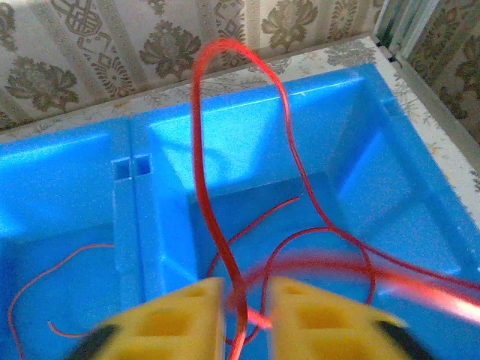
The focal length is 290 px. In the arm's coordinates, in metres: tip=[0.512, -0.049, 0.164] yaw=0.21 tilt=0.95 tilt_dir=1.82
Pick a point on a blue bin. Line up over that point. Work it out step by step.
Blue bin: at (247, 127)
Where the gripper would land: (254, 321)
Error right in the picture ≈ 0.001 m
Error up in the picture ≈ 0.105 m
Picture right, in the arm's axes = (cos(yaw), sin(yaw)) = (cos(0.21), sin(0.21)) = (0.978, 0.208)
Picture up, in the arm's axes = (-sin(yaw), cos(yaw)) = (-0.208, 0.978)
Move = error right × picture right + error up × picture up = 0.001 × (0.978, 0.208) + 0.105 × (-0.208, 0.978) = (-0.021, 0.103) m
Target = tip + move = (0.512, -0.049) + (-0.021, 0.103) = (0.491, 0.054) m
Distance to move = √((-0.021)² + 0.103²) = 0.105 m
Lined up to begin with (within 0.02 m)? 0.105 ≥ 0.02, so no
